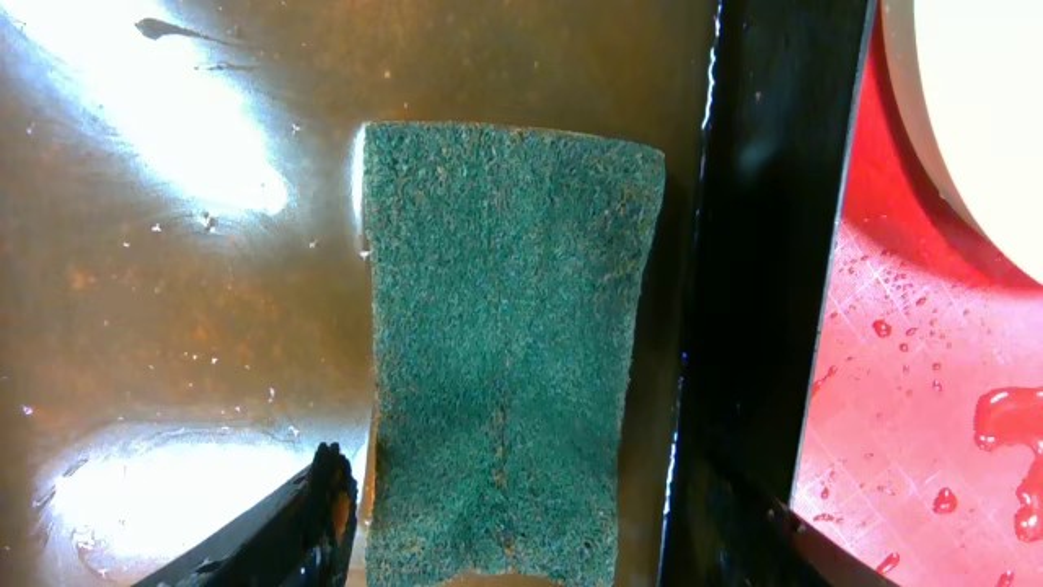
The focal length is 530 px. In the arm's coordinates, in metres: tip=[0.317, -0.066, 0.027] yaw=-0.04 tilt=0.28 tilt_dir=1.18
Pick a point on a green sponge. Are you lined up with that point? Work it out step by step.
Green sponge: at (512, 211)
Where the gripper would land: (514, 464)
Gap right in the picture ≈ -0.001 m
Gap up in the picture ≈ 0.048 m
Picture right, in the arm's axes = (cos(yaw), sin(yaw)) = (cos(-0.04), sin(-0.04)) = (0.999, -0.040)
Picture up, in the arm's axes = (-sin(yaw), cos(yaw)) = (0.040, 0.999)
Move = gap right × picture right + gap up × picture up = -0.001 × (0.999, -0.040) + 0.048 × (0.040, 0.999) = (0.001, 0.048) m
Target = tip + move = (0.317, -0.066) + (0.001, 0.048) = (0.318, -0.018) m
Distance to move = √(0.001² + 0.048²) = 0.048 m
Lined up (within 0.02 m)? 0.048 ≥ 0.02, so no
